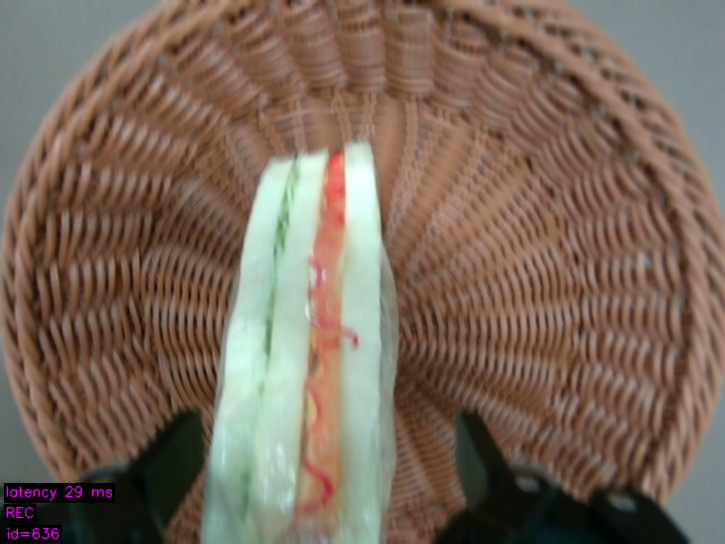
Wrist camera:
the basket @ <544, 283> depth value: 20.9 cm
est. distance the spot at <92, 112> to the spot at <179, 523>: 19.1 cm
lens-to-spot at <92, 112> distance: 16.2 cm
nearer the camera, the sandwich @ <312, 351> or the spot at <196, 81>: the sandwich @ <312, 351>
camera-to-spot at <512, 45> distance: 15.5 cm
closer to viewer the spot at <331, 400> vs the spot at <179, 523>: the spot at <331, 400>
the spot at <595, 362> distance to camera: 21.0 cm
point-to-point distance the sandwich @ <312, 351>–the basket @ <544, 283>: 12.8 cm
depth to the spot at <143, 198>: 20.3 cm
